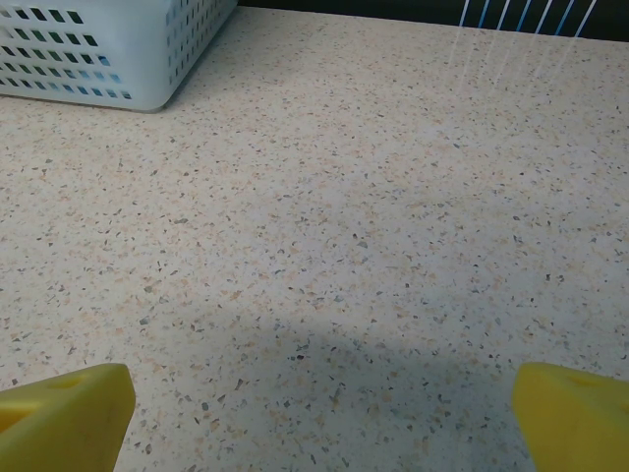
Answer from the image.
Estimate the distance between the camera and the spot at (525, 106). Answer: 283 mm
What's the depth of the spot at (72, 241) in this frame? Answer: 205 mm
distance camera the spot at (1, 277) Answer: 191 mm
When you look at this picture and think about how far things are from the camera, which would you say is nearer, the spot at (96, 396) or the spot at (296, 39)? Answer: The spot at (96, 396)
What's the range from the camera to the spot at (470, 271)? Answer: 194 mm
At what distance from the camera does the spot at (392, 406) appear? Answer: 155 mm
